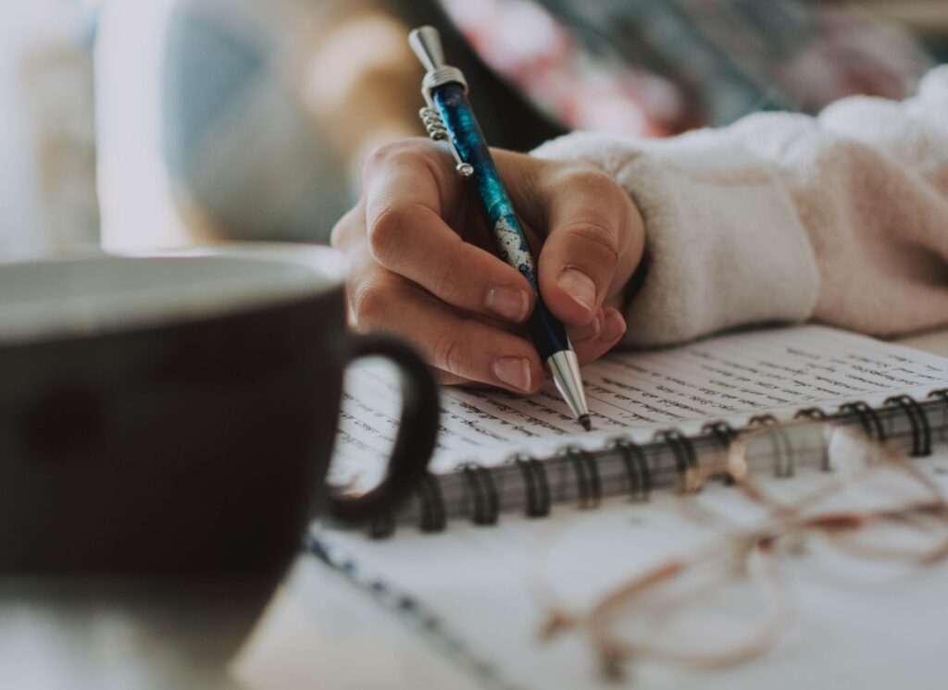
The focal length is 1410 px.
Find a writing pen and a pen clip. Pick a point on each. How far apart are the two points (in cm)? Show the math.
Writing pen: at (494, 203), depth ≈ 43.0 cm
Pen clip: at (433, 81), depth ≈ 44.4 cm
Offset in the image plane ≈ 4.4 cm
Depth offset = 44.4 - 43.0 = 1.4 cm
Total distance = sqrt(offset in the image plane^2 + depth offset^2) = sqrt(4.4^2 + 1.4^2) = 4.6 cm
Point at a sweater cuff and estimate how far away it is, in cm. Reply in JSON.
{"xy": [704, 235], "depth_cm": 49.2}
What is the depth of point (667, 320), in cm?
47.5
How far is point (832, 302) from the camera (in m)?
0.51
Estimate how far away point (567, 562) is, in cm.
31.3
